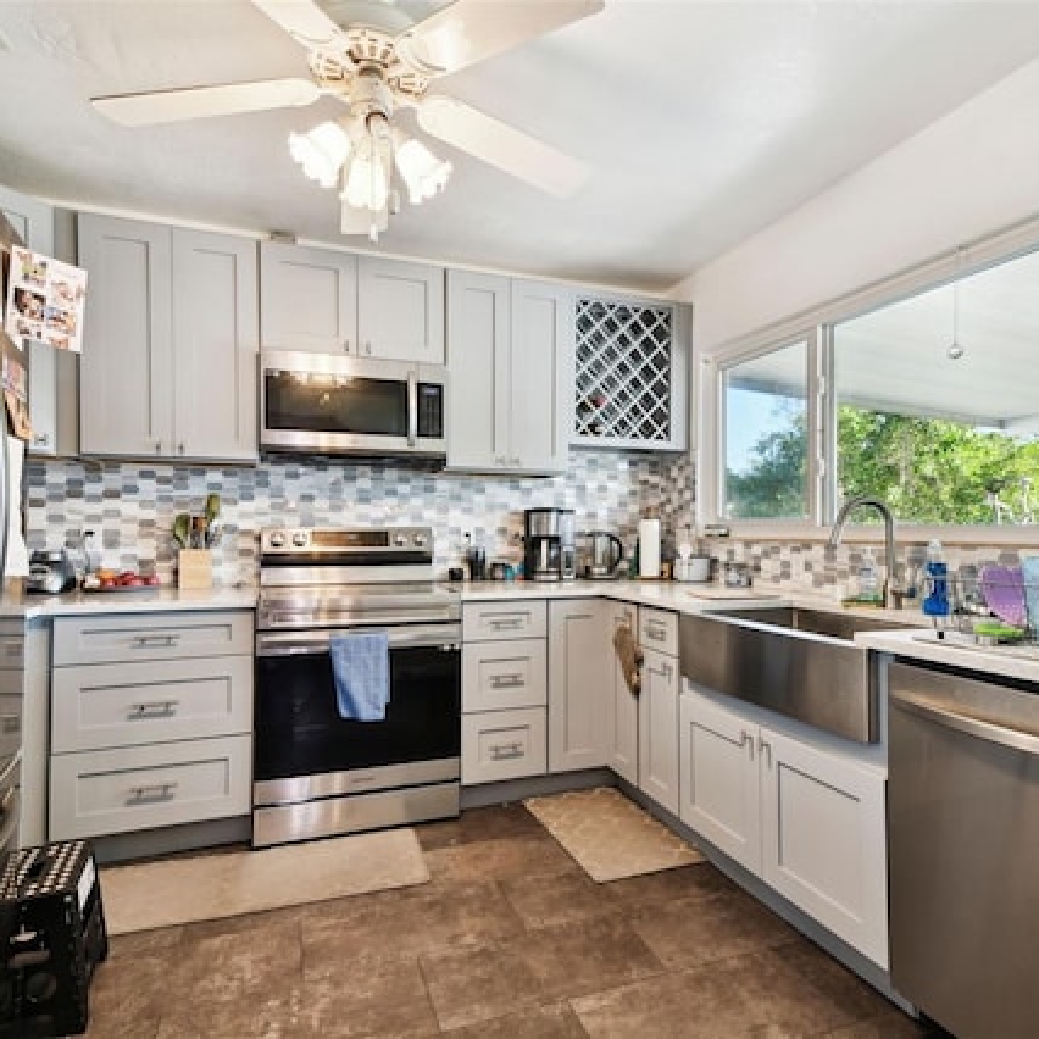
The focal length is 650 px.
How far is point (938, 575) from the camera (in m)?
1.840
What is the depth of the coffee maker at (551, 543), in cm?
331.4
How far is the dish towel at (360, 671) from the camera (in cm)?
245.3
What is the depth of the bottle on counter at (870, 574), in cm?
233.0
